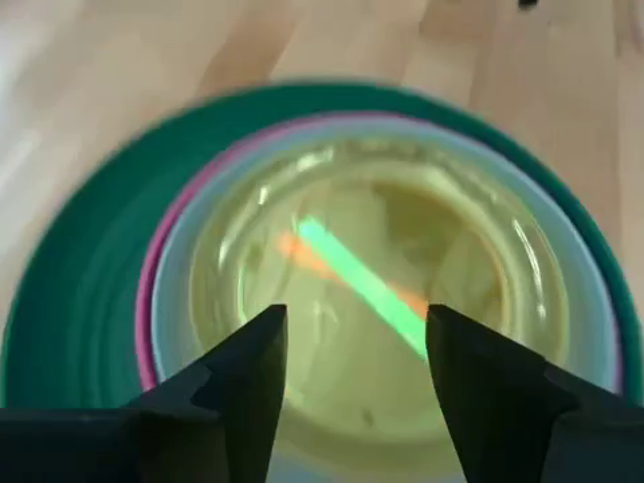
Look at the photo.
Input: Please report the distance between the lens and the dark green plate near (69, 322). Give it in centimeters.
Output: I'd say 18.8 cm.
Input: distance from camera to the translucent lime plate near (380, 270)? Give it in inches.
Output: Roughly 8.5 in.
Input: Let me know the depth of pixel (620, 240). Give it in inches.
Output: It's roughly 9.7 in from the lens.
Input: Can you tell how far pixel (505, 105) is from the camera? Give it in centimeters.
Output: Depth: 29.9 cm.
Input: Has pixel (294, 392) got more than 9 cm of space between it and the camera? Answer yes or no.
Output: Yes
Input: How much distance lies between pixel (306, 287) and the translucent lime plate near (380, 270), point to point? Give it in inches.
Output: About 1.5 in.
